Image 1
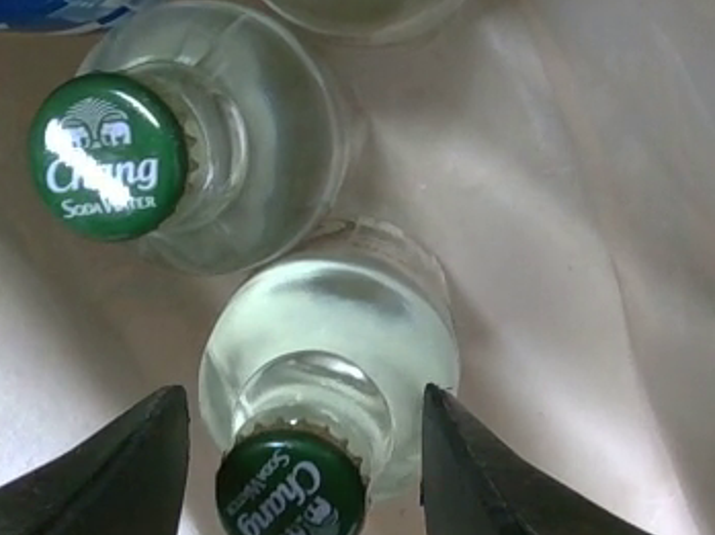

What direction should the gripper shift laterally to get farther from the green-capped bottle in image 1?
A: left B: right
B
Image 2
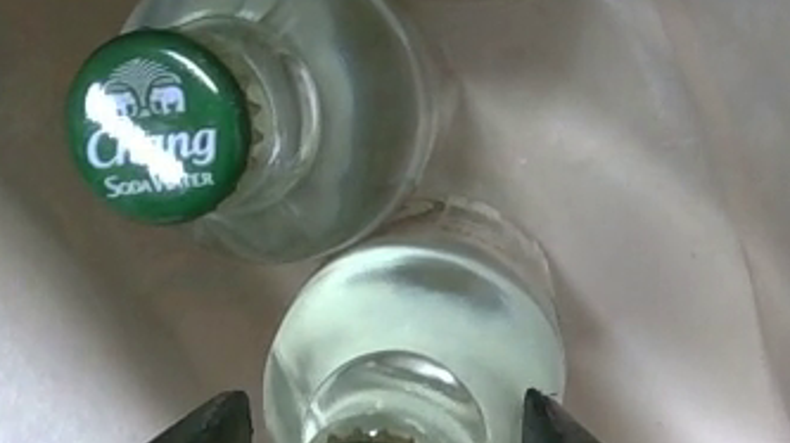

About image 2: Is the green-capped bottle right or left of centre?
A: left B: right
A
